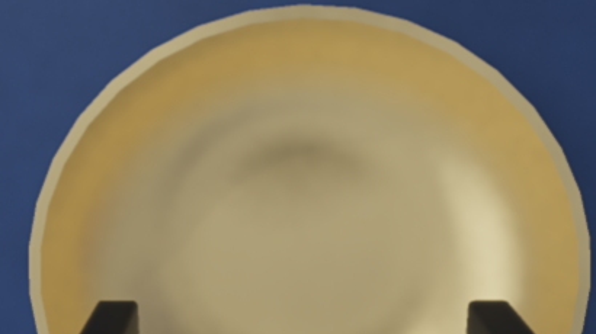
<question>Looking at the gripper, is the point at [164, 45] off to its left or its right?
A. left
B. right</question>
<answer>A</answer>
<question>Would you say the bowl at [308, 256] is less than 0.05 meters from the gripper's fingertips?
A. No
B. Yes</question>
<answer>A</answer>
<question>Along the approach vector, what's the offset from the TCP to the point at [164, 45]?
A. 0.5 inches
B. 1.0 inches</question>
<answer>B</answer>
